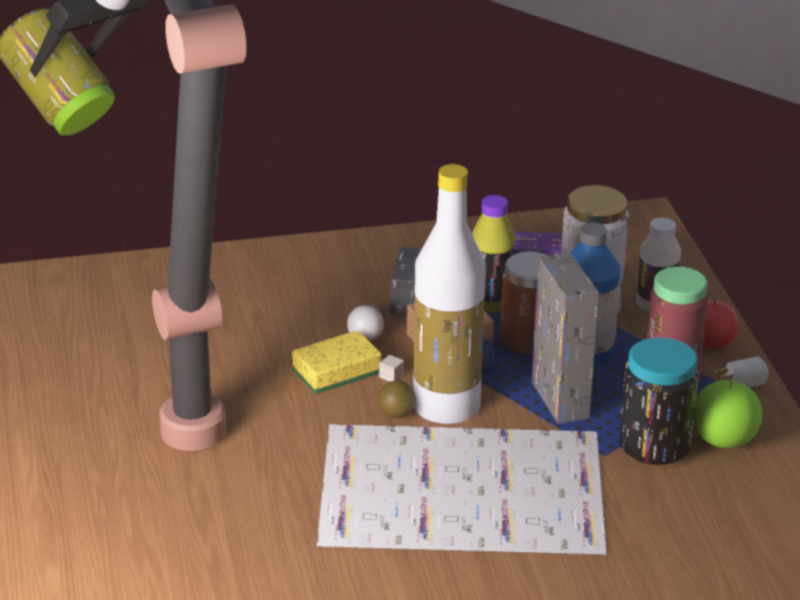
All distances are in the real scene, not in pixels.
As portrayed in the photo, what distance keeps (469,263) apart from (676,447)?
11.80 inches

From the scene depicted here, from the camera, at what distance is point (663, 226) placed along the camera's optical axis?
2469mm

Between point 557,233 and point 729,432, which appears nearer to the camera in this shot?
point 729,432

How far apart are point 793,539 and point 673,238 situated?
0.460 metres

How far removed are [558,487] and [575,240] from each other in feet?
1.128

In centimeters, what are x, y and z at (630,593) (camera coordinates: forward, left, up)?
(208.4, -23.1, -29.4)

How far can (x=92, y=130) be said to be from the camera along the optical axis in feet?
15.629

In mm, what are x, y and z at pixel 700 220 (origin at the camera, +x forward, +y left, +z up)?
(4453, -644, 170)

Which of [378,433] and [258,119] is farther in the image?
[258,119]

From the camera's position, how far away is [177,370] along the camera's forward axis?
87.86 inches

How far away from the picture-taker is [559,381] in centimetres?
229.1

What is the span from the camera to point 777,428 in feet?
7.609

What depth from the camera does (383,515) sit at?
7.155 feet

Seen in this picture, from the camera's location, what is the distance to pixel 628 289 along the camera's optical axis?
255.7cm

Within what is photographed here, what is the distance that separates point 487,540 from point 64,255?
2323 millimetres

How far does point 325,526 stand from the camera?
216.5 centimetres
